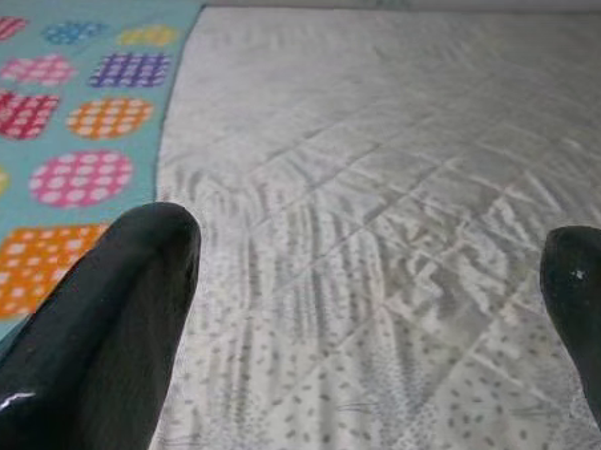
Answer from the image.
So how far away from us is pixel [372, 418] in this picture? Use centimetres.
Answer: About 44.5 centimetres
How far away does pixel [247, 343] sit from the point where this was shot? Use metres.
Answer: About 0.505 metres
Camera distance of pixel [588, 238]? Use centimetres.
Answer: About 8.4 centimetres
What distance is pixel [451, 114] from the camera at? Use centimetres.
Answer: About 86.0 centimetres
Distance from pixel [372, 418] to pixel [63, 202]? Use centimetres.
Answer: About 45.2 centimetres
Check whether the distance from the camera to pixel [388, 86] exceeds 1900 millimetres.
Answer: Nope
